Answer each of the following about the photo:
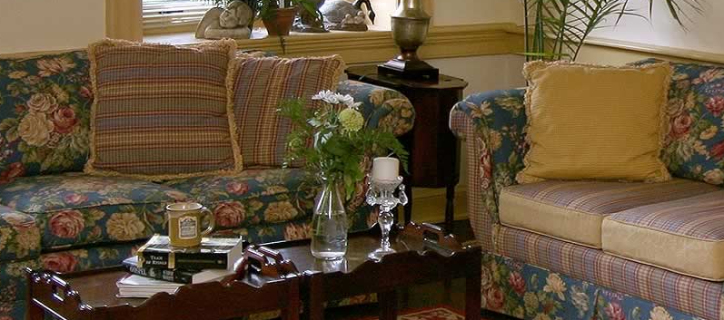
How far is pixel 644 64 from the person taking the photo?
5592mm

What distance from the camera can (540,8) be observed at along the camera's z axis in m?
6.37

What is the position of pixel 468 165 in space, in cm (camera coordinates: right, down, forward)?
(38, 2, 559)

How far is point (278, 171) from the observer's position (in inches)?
218

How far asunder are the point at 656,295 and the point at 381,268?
0.93m

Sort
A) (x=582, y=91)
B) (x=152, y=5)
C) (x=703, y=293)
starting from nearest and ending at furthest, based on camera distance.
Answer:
(x=703, y=293), (x=582, y=91), (x=152, y=5)

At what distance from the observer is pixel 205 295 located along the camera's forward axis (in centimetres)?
413

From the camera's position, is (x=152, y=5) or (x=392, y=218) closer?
(x=392, y=218)

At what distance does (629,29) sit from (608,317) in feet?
5.94

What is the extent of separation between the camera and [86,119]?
18.6ft

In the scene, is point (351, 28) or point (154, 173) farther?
point (351, 28)

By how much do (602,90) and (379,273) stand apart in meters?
1.40

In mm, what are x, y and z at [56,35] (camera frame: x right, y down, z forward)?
(-1166, -483, 6111)

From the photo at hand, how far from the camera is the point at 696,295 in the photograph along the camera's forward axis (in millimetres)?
4624

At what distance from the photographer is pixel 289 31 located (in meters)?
6.65

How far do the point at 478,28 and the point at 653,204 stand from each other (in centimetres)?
222

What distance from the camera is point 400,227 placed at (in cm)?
484

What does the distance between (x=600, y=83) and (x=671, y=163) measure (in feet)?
1.29

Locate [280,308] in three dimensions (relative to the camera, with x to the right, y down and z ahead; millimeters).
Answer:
(-217, 401, 4252)

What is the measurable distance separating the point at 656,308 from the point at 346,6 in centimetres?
261

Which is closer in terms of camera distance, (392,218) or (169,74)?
(392,218)

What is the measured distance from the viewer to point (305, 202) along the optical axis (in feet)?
17.8

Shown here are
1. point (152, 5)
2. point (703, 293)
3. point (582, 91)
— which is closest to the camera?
point (703, 293)
